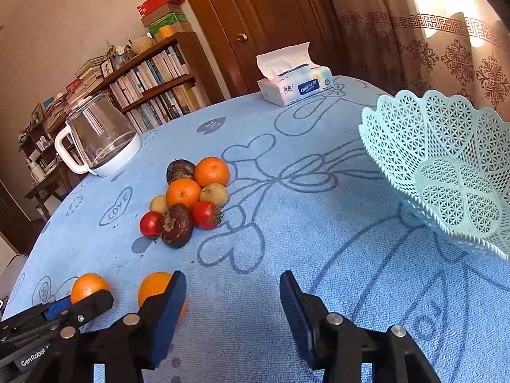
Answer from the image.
To reach the tomato near (206, 213), the tissue pack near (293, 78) would have to move horizontally in the image, toward the left.
The tissue pack lies, in relation to the pale blue lattice basket near (407, 131), on the left side of it in the image.
Camera depth of the tissue pack relative to the tomato near (206, 213): farther.
